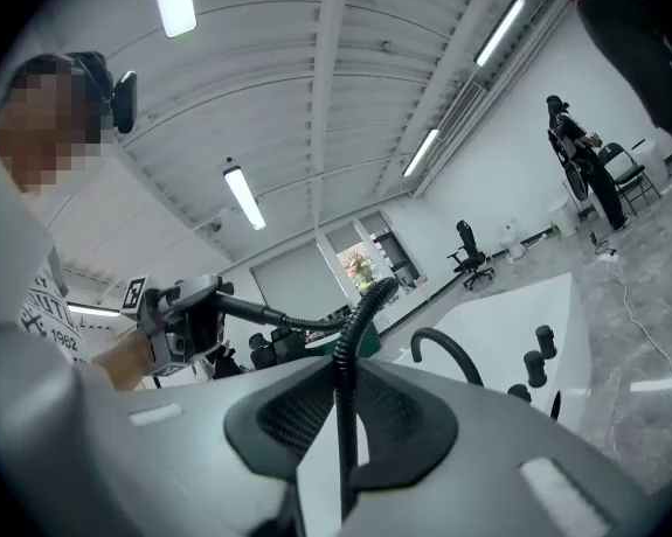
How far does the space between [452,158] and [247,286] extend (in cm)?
531.8

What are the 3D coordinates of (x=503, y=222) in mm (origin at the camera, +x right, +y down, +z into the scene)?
(3514, -1003, 2758)

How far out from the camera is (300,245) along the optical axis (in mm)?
3965

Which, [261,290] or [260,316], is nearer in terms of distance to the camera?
[260,316]

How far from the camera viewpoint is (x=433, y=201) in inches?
168.37

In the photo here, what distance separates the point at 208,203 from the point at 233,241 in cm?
110.3

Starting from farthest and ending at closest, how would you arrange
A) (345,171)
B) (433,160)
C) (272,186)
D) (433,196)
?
(433,196) > (433,160) > (345,171) > (272,186)

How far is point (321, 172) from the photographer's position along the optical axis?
2.377 m

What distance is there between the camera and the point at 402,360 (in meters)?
0.858

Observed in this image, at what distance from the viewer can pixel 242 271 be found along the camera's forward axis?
354.1 cm

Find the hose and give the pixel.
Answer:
(345,363)

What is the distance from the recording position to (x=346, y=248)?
4080 mm

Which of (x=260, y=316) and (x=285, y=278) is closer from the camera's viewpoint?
(x=260, y=316)

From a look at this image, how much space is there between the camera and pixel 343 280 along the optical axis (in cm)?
380.1

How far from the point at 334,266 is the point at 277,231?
1.439 metres

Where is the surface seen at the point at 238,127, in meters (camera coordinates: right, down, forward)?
(-0.985, -1.401, 1.373)

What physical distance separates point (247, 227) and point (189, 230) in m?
1.083

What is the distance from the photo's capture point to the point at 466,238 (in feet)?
8.564
